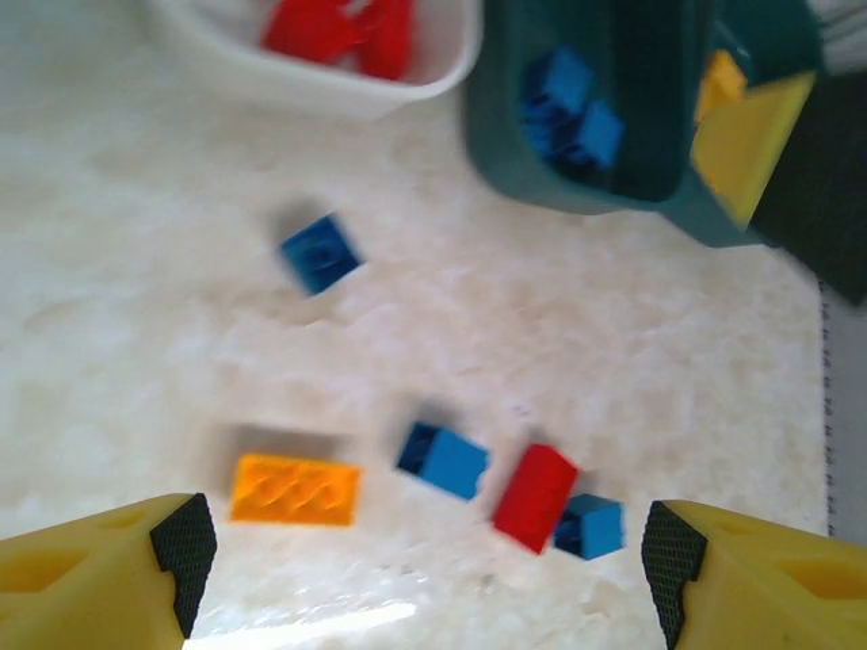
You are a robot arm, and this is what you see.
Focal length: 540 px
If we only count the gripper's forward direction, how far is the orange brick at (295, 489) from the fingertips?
13.5 cm
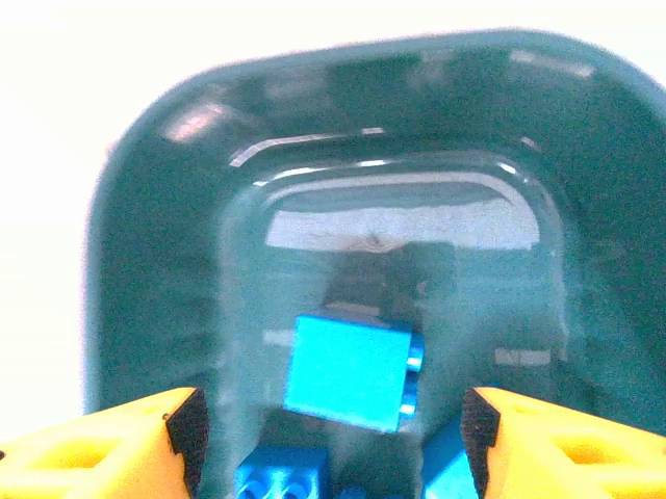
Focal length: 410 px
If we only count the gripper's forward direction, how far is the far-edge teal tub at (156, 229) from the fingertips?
6.1 cm
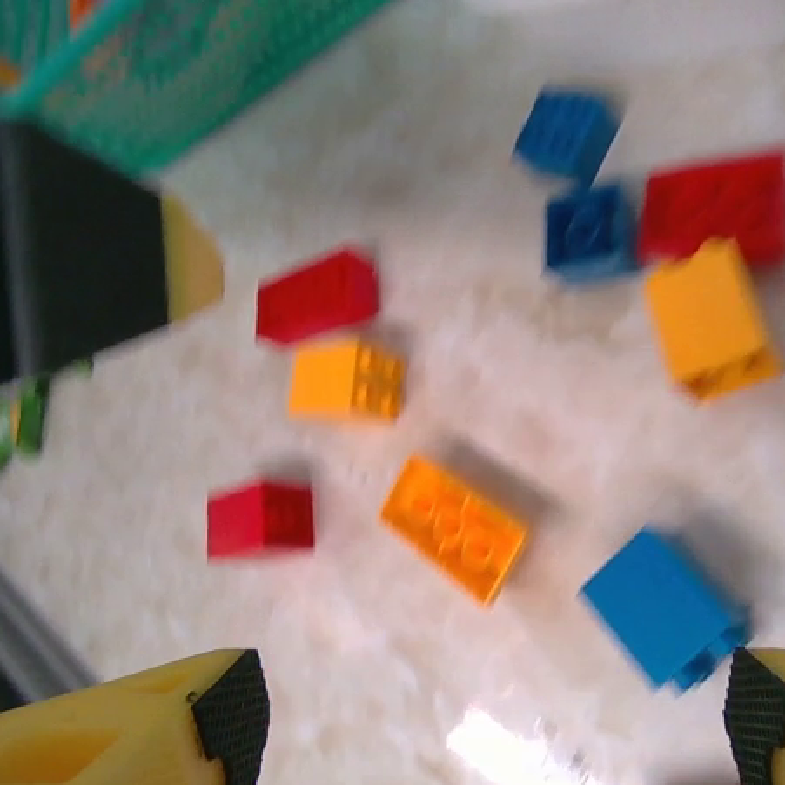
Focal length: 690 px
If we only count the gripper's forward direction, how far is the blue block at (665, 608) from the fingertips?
9.2 cm
